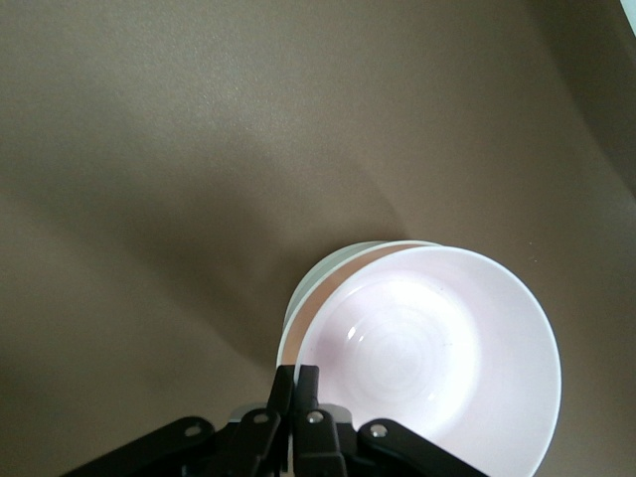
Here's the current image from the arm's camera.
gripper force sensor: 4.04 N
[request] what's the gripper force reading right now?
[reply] the gripper force sensor reads 4.04 N.
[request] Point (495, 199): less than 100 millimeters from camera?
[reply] nope
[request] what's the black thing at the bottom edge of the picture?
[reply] it's the robot's gripper, with black fingers and visible screws.
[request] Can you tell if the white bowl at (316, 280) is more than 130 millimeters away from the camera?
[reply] yep
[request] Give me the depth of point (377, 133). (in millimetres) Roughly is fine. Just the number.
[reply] 198
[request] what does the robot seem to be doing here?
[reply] it looks like it's handling a stack of nested bowls, maybe stacking or picking them up.
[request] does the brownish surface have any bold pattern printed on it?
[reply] no, it's plain apart from soft shadows and shading.
